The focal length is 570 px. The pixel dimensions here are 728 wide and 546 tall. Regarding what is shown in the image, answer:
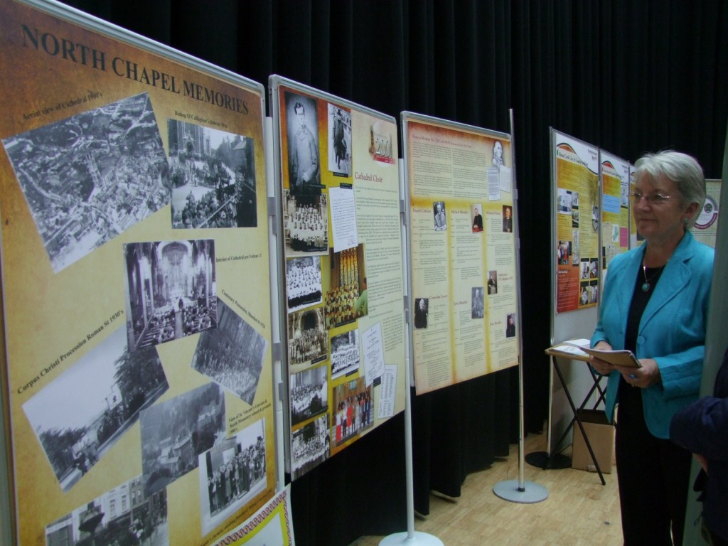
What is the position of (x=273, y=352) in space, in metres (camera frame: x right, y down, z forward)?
(-0.24, 0.21, 1.50)

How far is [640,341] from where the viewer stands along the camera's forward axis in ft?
5.49

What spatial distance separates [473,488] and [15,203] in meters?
2.83

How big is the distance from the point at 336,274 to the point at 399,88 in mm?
1197

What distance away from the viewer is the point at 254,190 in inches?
56.5

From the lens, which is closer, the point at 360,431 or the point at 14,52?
the point at 14,52

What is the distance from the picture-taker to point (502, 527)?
2648 millimetres

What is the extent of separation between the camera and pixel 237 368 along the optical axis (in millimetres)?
1367

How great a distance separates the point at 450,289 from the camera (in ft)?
7.86

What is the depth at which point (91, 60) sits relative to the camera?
3.39 feet

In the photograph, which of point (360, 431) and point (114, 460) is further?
point (360, 431)

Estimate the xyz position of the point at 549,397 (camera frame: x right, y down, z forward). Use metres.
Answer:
(1.20, 0.80, 3.66)

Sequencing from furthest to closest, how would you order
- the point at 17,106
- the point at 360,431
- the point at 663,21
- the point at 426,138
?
the point at 663,21 > the point at 426,138 > the point at 360,431 > the point at 17,106

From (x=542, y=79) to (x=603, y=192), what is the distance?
94 cm

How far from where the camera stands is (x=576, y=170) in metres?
3.34

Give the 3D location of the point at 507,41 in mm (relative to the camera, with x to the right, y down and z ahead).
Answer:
(924, -1486, 3631)

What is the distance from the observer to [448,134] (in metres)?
2.37

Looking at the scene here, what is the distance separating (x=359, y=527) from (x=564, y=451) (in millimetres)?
1680

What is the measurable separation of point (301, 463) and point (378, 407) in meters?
0.47

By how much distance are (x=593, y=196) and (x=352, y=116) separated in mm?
2312

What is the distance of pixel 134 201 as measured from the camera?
3.62 feet

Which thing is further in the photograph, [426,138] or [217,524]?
[426,138]

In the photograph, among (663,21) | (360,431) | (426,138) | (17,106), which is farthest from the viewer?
(663,21)
